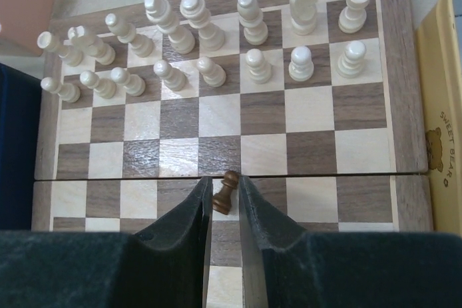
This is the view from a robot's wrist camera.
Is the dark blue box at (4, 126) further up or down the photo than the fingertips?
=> up
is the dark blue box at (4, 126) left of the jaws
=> yes
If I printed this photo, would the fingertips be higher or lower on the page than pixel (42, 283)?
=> higher
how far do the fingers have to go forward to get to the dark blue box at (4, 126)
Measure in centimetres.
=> 7.2
